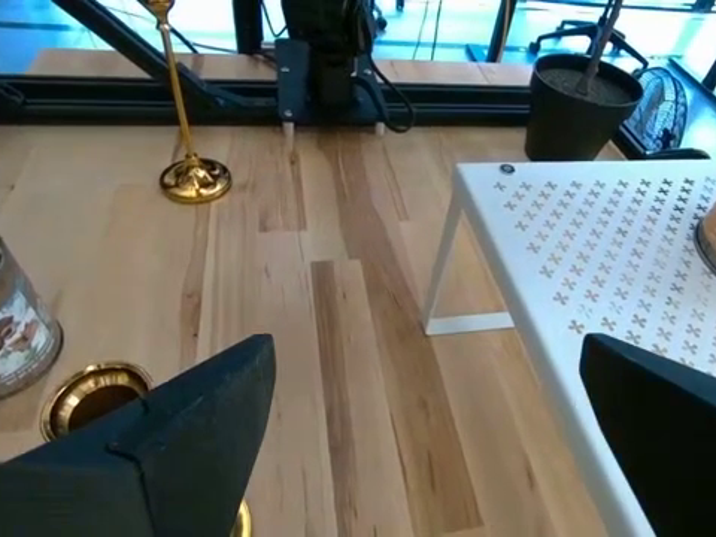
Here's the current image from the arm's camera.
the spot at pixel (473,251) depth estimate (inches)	17.7
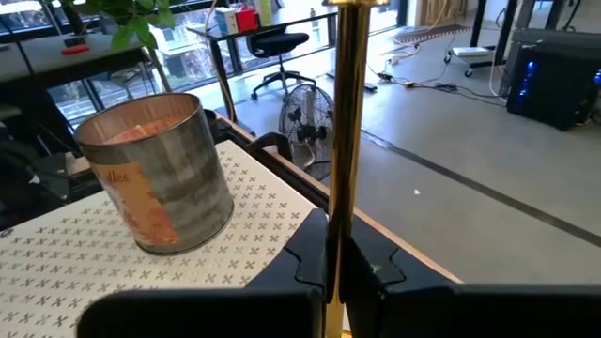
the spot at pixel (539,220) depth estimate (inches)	58.0
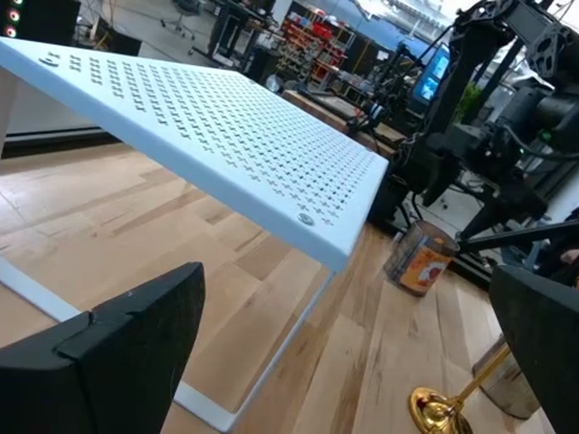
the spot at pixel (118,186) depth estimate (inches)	17.4
